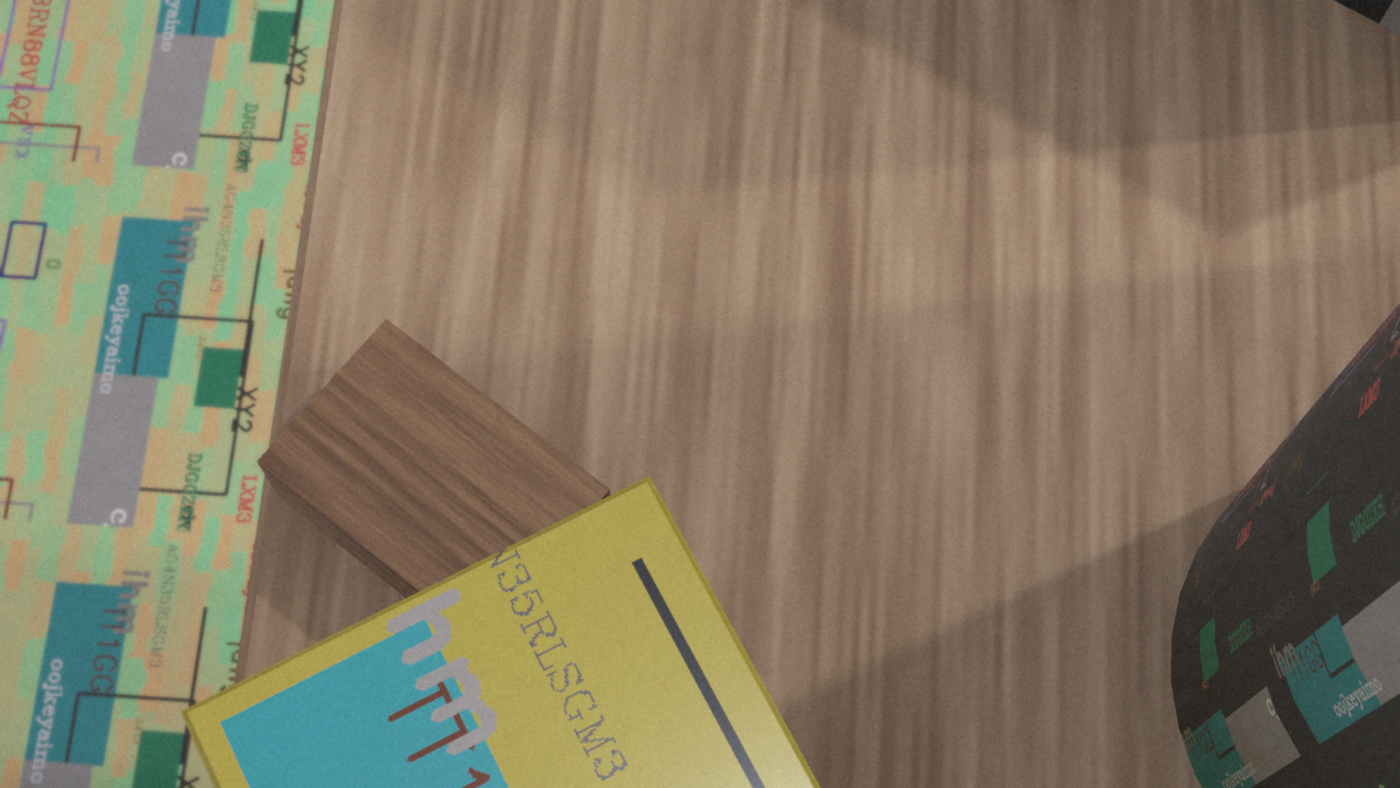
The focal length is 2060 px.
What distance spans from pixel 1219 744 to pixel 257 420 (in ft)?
2.964

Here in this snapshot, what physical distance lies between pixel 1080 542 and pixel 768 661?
0.171ft

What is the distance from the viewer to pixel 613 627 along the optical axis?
24.1 centimetres

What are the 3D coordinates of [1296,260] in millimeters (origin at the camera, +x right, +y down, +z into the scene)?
(98, -22, 336)

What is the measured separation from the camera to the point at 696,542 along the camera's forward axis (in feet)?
1.047

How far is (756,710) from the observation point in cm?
23.8

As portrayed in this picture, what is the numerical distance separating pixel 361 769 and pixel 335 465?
0.078m

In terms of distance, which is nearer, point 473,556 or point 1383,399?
point 1383,399

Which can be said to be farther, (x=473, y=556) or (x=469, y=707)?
(x=473, y=556)

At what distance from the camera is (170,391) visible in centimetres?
113.7

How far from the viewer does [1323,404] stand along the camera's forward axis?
24.9cm

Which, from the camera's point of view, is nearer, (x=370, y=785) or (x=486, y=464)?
(x=370, y=785)

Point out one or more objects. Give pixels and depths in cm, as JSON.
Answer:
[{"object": "block", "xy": [419, 466], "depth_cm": 30.5}]

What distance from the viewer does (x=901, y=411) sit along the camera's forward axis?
0.327 metres

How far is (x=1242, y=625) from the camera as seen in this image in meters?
0.267

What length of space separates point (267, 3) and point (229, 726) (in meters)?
1.041

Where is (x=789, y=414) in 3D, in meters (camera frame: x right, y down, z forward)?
(0.014, 0.003, 0.326)

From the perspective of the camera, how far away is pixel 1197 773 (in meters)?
0.300
